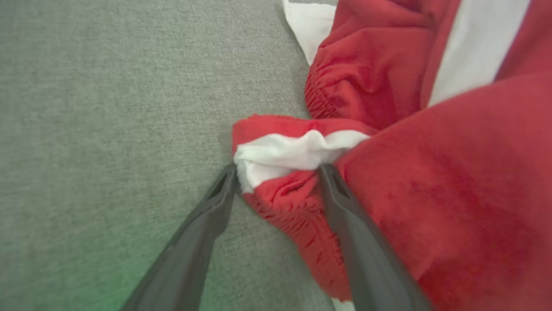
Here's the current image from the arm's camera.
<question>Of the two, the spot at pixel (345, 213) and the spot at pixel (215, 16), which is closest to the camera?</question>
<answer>the spot at pixel (345, 213)</answer>
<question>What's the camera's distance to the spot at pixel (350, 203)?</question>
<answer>8.0 centimetres</answer>
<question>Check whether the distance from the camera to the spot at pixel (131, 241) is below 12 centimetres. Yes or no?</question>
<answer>yes</answer>
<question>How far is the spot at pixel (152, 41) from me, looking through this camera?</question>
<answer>10.3 centimetres</answer>
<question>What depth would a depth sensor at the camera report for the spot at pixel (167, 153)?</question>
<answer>8.9 centimetres</answer>
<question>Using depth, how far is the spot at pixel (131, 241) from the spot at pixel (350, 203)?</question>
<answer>8.4 centimetres</answer>
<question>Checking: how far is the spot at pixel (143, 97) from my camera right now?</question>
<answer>9.2 centimetres</answer>
